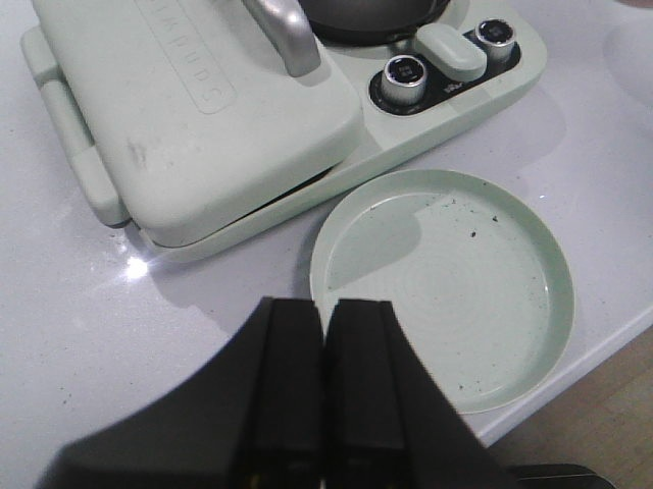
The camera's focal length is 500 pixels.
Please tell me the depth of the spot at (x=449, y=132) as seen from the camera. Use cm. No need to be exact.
40 centimeters
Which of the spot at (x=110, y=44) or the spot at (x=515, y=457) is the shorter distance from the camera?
the spot at (x=110, y=44)
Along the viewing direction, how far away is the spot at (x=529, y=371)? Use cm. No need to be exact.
34 centimeters
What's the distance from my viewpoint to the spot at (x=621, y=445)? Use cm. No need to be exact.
102 centimeters
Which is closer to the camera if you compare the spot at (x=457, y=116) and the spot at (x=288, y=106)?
the spot at (x=288, y=106)
